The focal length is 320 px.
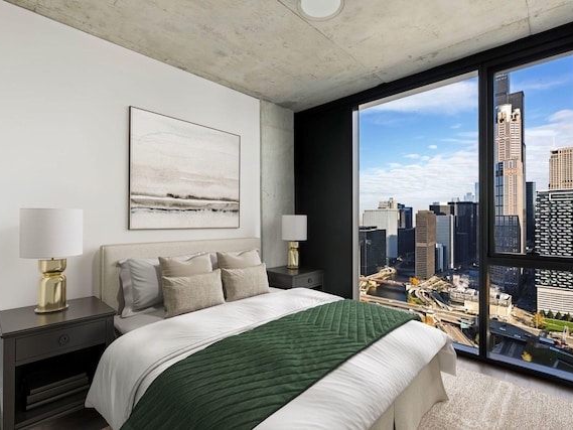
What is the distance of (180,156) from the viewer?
10.3ft

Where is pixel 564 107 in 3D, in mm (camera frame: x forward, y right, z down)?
(2524, 2210, -857)

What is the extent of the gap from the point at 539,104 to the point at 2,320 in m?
4.16

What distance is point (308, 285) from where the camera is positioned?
12.4 ft

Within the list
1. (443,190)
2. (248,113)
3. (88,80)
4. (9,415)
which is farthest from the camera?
(248,113)

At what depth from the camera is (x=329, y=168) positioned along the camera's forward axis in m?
4.10

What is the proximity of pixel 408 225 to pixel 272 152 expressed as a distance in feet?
6.11

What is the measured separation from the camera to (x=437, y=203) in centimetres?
326

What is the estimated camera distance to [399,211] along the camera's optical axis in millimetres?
3564

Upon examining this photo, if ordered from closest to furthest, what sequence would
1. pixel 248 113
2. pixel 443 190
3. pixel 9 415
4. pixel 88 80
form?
pixel 9 415 < pixel 88 80 < pixel 443 190 < pixel 248 113

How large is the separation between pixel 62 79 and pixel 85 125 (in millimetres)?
350

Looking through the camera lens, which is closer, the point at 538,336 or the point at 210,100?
the point at 538,336

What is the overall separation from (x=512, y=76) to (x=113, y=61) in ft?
11.2

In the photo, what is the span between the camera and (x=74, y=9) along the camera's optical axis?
7.51 ft

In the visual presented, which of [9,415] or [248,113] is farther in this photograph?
[248,113]

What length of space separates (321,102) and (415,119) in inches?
46.8

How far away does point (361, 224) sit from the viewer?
12.8ft

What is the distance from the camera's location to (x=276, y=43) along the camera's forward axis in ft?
8.90

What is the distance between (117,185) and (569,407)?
3714 mm

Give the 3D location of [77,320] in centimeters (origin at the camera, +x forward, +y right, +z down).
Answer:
(199, -128, 65)

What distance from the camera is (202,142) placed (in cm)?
331

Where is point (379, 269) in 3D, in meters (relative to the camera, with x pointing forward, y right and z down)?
(3.79, 1.10, 0.64)

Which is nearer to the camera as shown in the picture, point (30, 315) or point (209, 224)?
point (30, 315)
